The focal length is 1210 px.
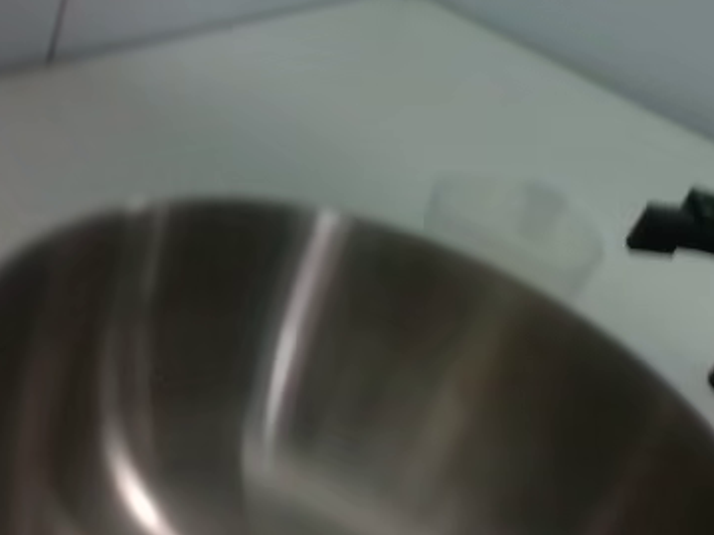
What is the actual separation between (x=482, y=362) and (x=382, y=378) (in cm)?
3.5

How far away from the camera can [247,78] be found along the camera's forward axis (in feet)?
2.539

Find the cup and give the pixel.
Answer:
[520, 231]

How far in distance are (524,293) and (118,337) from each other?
13.8 cm

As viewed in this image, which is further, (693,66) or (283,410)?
(693,66)

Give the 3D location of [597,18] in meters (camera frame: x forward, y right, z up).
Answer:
(0.908, 0.181, 0.188)

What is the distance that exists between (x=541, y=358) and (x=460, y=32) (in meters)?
0.621

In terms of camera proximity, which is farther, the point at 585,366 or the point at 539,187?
the point at 539,187

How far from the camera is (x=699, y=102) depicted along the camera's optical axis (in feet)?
2.947

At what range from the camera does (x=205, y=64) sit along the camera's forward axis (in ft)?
2.511

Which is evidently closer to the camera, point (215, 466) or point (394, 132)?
point (215, 466)

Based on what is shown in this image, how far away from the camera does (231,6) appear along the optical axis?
2.398 ft

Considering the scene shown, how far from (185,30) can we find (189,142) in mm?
78

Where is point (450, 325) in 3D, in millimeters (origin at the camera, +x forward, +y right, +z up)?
(423, 32, -20)

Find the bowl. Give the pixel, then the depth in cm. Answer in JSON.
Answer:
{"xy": [323, 462], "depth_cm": 41.5}

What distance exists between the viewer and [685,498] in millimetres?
381

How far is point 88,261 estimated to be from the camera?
369 mm

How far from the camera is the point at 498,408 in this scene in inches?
16.47

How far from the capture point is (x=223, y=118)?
2.325ft
